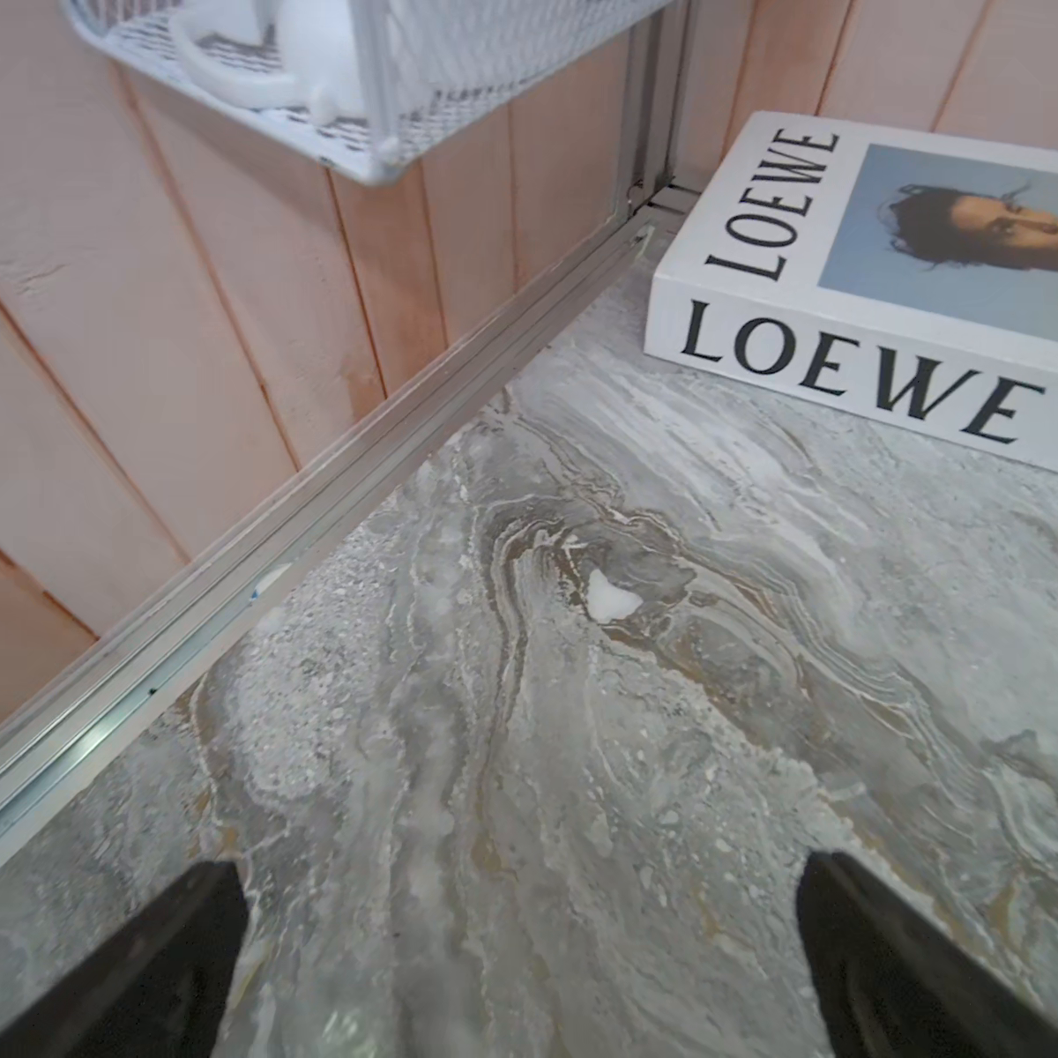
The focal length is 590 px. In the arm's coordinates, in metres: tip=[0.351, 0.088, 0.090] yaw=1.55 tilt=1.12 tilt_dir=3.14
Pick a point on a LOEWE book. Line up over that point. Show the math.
LOEWE book: pixel (1017, 367)
Going straight down, the gripper lands at: (530, 937)
Offset right in the picture ≈ 0.181 m
Offset up in the picture ≈ 0.161 m
Picture right, in the arm's axes = (cos(yaw), sin(yaw)) = (cos(1.55), sin(1.55)) = (0.021, 1.000)
Picture up, in the arm's axes = (-sin(yaw), cos(yaw)) = (-1.000, 0.021)
Move = offset right × picture right + offset up × picture up = 0.181 × (0.021, 1.000) + 0.161 × (-1.000, 0.021) = (-0.157, 0.184) m
Goal = tip + move = (0.351, 0.088) + (-0.157, 0.184) = (0.194, 0.272) m
Distance to move = √((-0.157)² + 0.184²) = 0.242 m
Lined up already (within 0.02 m)? 0.242 ≥ 0.02, so no
